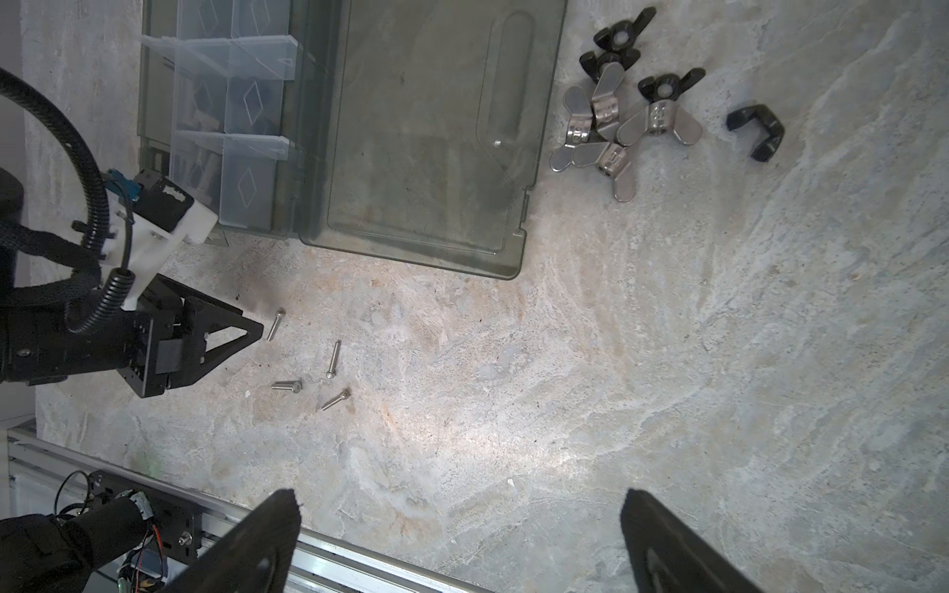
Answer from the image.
> Relative to my gripper, is the lid at x=420, y=171 on the left or the right?
1) left
2) right
1
> What's the sideways correction so the jaws line up with the screw at x=331, y=373?
1) right 0.128 m
2) left 0.128 m
2
> Using the camera on my hand, how far up or down is the lid at x=420, y=171 from where I point?
1) down 0.060 m
2) up 0.060 m
2
